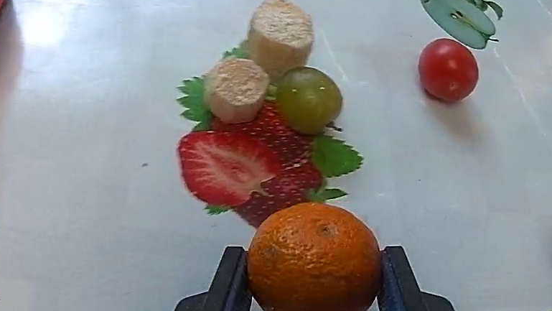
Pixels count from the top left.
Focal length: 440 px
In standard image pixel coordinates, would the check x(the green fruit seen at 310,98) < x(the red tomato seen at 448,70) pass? Yes.
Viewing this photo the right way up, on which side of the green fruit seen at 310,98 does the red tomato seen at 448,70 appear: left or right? Right.
